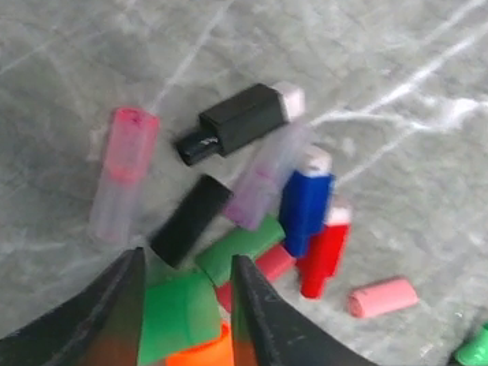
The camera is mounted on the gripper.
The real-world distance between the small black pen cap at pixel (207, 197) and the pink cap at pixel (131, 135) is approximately 35 mm.
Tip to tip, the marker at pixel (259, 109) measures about 42 mm.
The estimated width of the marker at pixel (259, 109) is 15 mm.
